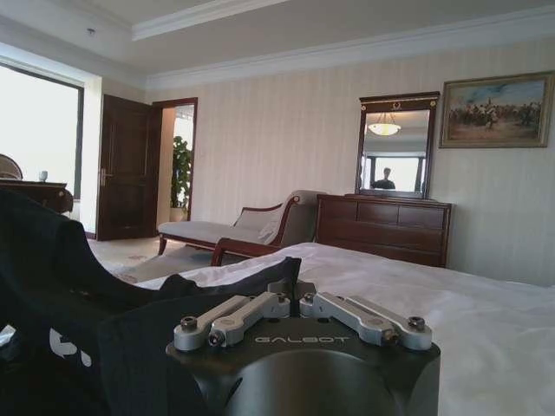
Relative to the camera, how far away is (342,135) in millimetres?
3628

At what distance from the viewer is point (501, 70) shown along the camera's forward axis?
9.442 ft

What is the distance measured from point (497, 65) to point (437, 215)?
1440 mm

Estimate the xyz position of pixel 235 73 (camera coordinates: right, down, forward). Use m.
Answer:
(-0.491, -1.783, 4.364)

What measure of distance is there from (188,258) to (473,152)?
3.150 metres

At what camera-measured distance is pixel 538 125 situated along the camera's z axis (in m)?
2.746

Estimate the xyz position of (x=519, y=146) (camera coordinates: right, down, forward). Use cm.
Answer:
(206.3, -54.8, 281.4)

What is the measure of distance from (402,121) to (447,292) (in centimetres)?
265.6

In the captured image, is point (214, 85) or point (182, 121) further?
point (182, 121)

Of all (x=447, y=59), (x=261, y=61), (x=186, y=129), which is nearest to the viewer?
(x=447, y=59)

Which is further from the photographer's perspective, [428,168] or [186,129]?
[186,129]

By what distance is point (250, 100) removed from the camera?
4248 mm

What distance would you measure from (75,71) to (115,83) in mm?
506

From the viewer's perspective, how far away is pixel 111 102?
15.161ft

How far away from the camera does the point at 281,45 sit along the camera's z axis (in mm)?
3707

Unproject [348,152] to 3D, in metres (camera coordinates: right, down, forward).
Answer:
(0.792, -0.619, 3.601)

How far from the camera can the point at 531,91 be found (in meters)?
2.769

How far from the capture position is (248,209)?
418.0cm

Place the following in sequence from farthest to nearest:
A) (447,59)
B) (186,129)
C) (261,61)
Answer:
1. (186,129)
2. (261,61)
3. (447,59)

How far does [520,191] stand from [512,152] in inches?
13.25

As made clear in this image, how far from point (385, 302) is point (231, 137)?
3853mm

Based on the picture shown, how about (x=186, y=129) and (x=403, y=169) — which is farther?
(x=186, y=129)

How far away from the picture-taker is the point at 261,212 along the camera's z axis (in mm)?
4009
